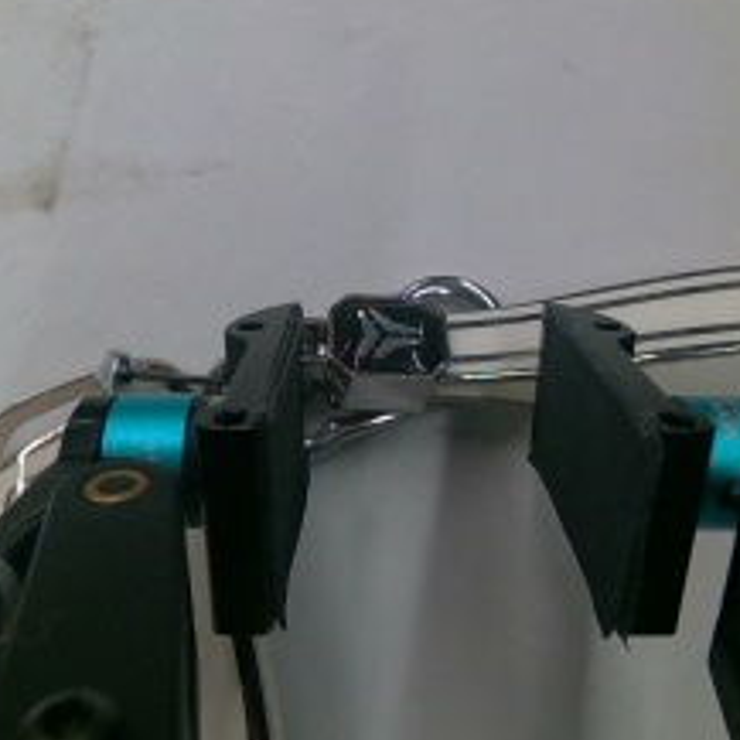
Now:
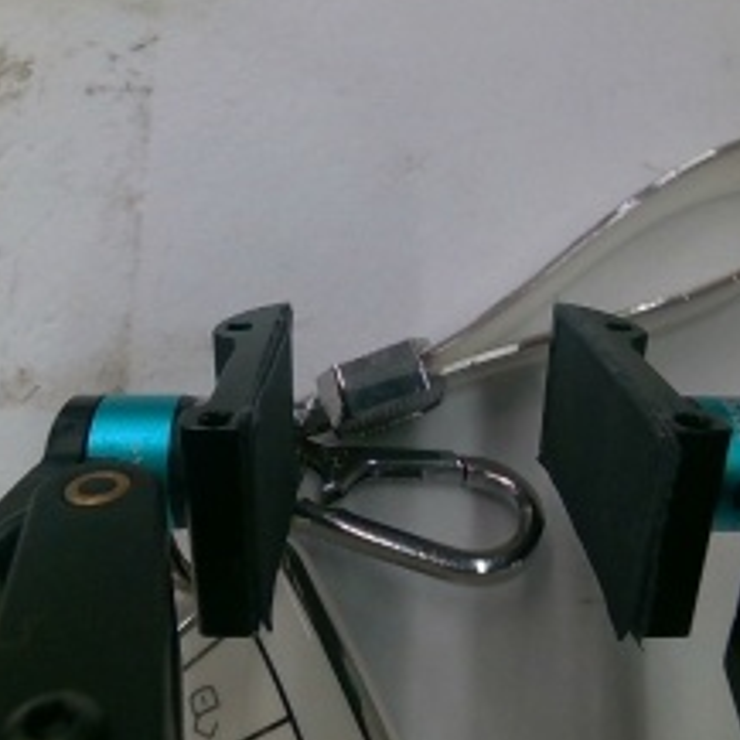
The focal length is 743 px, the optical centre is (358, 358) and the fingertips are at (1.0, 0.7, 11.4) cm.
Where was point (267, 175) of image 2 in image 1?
[216, 29]
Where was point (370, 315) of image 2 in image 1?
[293, 166]
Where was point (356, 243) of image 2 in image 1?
[290, 101]
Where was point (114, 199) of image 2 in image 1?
[69, 33]
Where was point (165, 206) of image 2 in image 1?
[116, 44]
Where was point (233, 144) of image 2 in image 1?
out of view
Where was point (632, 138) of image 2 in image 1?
[563, 43]
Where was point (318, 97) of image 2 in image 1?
out of view
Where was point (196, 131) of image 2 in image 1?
out of view
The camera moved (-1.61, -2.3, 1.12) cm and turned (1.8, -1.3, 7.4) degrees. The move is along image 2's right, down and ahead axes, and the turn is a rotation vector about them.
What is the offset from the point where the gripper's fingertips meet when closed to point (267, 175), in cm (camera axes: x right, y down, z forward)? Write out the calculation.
Same point in image 1: (216, 29)
Lens distortion: small
With the camera's turn undone = (216, 29) rotated by (-1.8, 1.3, -7.4) degrees = (196, 77)
Disparity in y = 77 - 175 = -98 px
Pixels from centre = 77 - 358 = -281 px
Depth = (focal length * move down - pixels from centre * move ahead) / disparity = (743 * (-2.3) - (-281) * 1.12) / (-98) = (-1708.9 - (-314.72)) / (-98) = -1394.18 / (-98) = 14.2 cm
Right of the camera = (x - centre x) * depth / focal length = (267 - 358) * 14.2 / 743 = -1.7 cm
Down from the camera = (y - centre y) * depth / focal length = (175 - 358) * 14.2 / 743 = -3.5 cm
From the fingertips = (right, down, depth) - fingertips = (-1.7, -3.5, 14.2) - (1.0, 0.7, 11.4) = (-2.7, -4.2, 2.8) cm
Between the fingers? no
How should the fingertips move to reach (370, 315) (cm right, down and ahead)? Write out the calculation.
Same point in image 1: (293, 166)
Lens distortion: small
With the camera's turn undone = (293, 166) rotated by (-1.8, 1.3, -7.4) degrees = (288, 200)
Disparity in y = 200 - 315 = -115 px
Pixels from centre = 200 - 358 = -158 px
Depth = (focal length * move down - pixels from centre * move ahead) / disparity = (743 * (-2.3) - (-158) * 1.12) / (-115) = (-1708.9 - (-176.96)) / (-115) = -1531.94 / (-115) = 13.3 cm
Right of the camera = (x - centre x) * depth / focal length = (370 - 358) * 13.3 / 743 = 0.2 cm
Down from the camera = (y - centre y) * depth / focal length = (315 - 358) * 13.3 / 743 = -0.8 cm
From the fingertips = (right, down, depth) - fingertips = (0.2, -0.8, 13.3) - (1.0, 0.7, 11.4) = (-0.8, -1.5, 1.9) cm
Between the fingers? no
